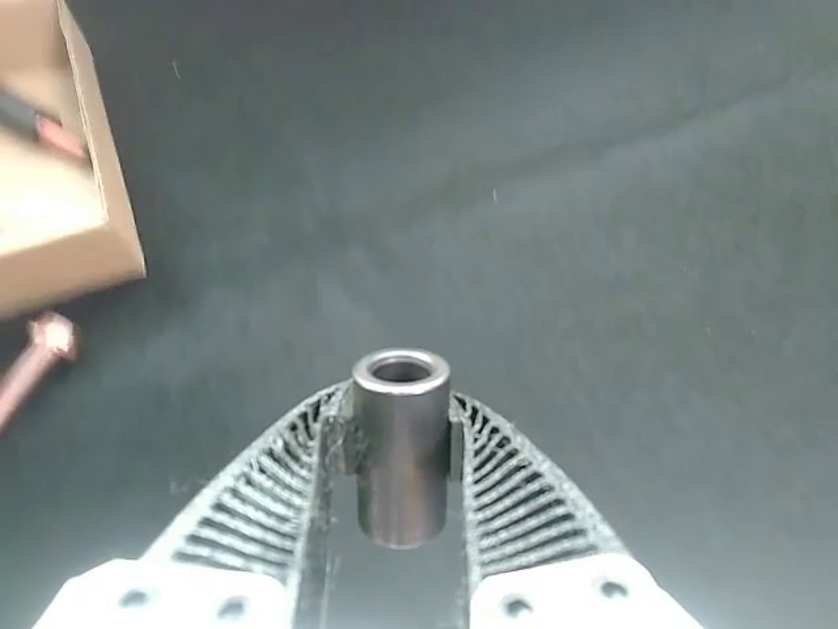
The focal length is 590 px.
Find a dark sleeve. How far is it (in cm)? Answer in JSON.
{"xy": [402, 447], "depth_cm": 11.4}
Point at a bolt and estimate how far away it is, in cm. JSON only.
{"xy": [33, 361], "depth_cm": 25.2}
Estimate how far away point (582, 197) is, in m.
0.30
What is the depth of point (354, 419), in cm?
11.8
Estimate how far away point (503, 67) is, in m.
0.34
